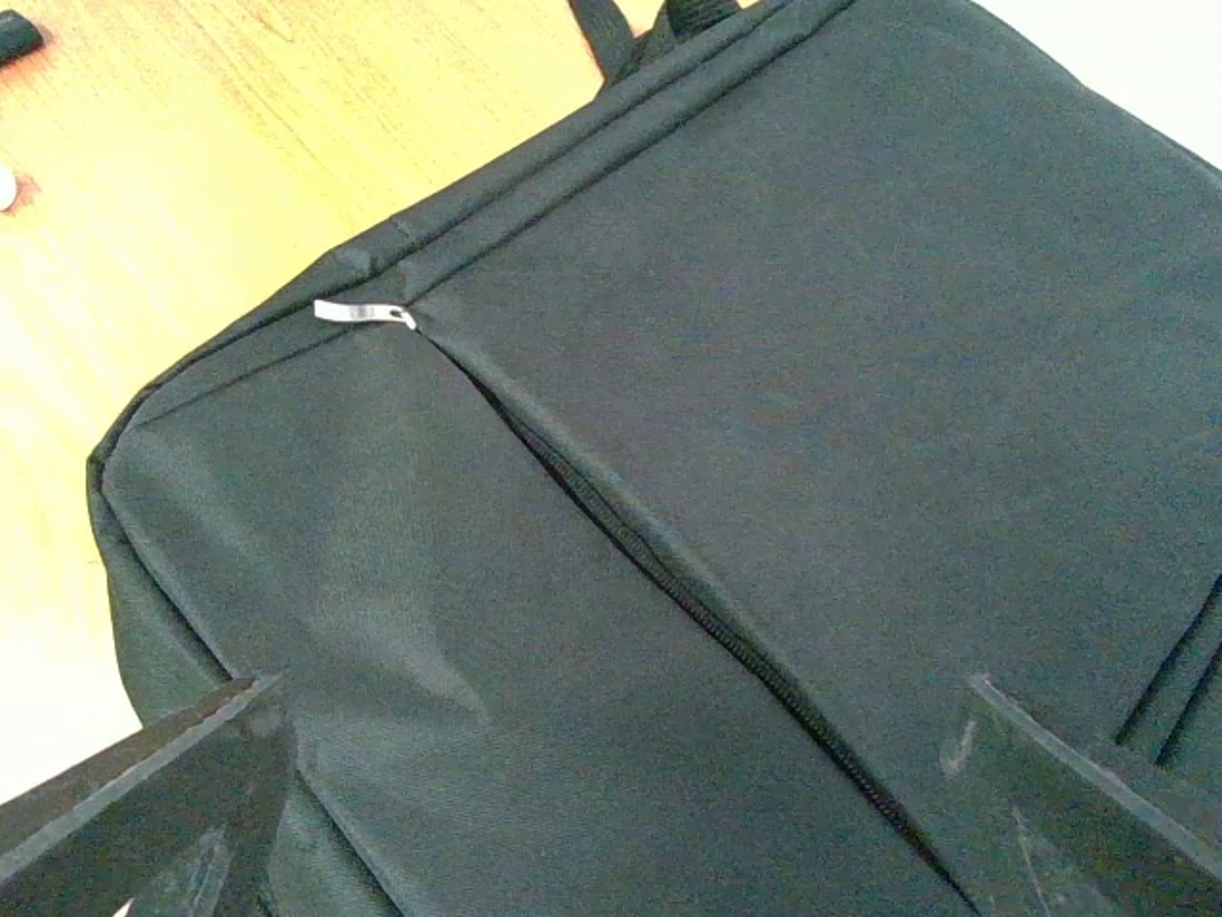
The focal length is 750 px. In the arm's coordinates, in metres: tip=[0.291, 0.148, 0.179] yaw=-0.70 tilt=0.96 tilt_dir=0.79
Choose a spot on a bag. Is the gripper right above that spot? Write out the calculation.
Bag: at (778, 405)
Going straight down, the gripper lands at: (573, 792)
Error right in the image ≈ 0.063 m
Error up in the image ≈ 0.117 m
Image right, in the arm's axes = (cos(yaw), sin(yaw)) = (cos(-0.70), sin(-0.70)) = (0.765, -0.644)
Image up, in the arm's axes = (-sin(yaw), cos(yaw)) = (0.644, 0.765)
Move = error right × image right + error up × image up = 0.063 × (0.765, -0.644) + 0.117 × (0.644, 0.765) = (0.124, 0.049) m
New position = tip + move = (0.291, 0.148) + (0.124, 0.049) = (0.415, 0.197) m
Length of the move = √(0.124² + 0.049²) = 0.133 m
Lined up (within 0.02 m)? 0.133 ≥ 0.02, so no
